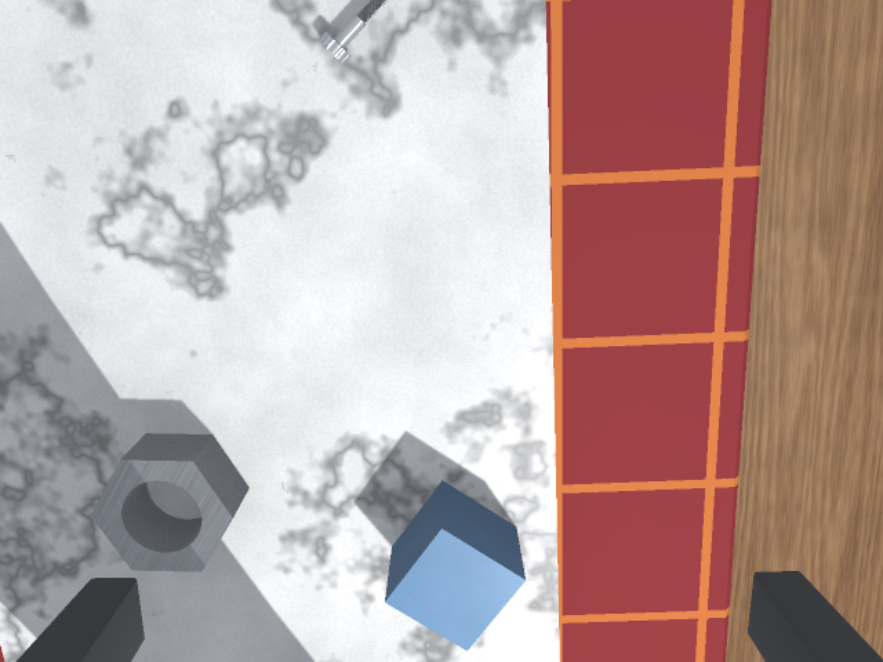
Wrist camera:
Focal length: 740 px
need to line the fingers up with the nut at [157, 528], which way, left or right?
Left.

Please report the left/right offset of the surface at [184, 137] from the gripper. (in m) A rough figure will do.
Left 0.08 meters.

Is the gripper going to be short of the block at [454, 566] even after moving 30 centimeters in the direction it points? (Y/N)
N.

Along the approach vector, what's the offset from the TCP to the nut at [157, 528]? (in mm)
134 millimeters.

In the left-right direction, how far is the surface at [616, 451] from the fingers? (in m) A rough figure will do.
Right 0.06 meters.

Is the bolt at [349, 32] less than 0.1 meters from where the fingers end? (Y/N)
N.

